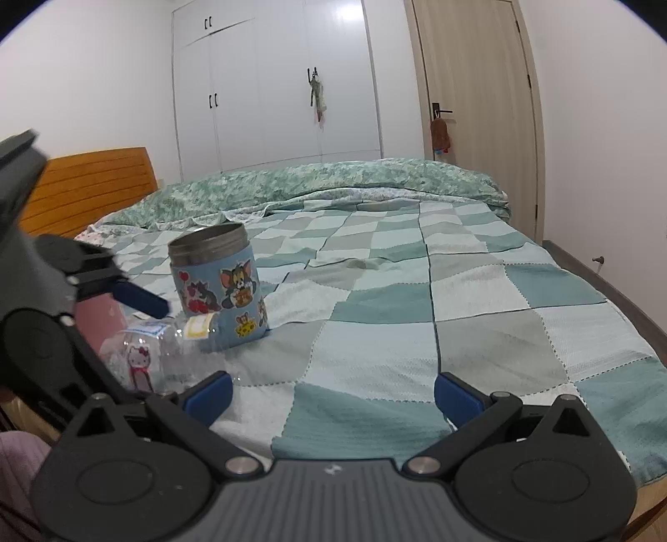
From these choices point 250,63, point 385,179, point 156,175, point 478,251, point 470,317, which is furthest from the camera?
point 156,175

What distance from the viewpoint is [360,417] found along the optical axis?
17.6 cm

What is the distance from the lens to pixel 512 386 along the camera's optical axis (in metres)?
0.180

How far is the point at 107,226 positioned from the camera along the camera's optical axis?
3.821ft

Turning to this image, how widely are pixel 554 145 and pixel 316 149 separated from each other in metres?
1.735

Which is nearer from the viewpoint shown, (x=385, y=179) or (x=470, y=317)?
(x=470, y=317)

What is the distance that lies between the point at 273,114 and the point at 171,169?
3.279 feet

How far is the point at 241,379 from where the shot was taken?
0.735 feet

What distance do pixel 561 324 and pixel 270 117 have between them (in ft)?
7.795

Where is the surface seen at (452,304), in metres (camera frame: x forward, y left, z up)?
(0.295, -0.116, -0.003)

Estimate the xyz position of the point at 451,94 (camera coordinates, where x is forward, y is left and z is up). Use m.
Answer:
(1.674, -0.789, 1.420)

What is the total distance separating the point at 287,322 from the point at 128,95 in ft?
8.225

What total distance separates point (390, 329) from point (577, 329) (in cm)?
17.2

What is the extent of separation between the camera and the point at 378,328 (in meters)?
0.273

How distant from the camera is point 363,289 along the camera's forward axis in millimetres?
379

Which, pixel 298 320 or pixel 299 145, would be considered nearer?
pixel 298 320

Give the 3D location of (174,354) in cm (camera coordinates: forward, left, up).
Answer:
(17.0, 9.9, -3.3)

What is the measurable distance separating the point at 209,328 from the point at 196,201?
1237 mm

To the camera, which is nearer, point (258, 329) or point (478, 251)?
point (258, 329)

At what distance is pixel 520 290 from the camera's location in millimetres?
287

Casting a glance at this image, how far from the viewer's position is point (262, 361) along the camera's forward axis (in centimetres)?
24.4

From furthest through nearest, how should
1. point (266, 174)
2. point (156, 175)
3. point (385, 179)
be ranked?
point (156, 175)
point (266, 174)
point (385, 179)

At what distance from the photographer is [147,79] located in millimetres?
1664
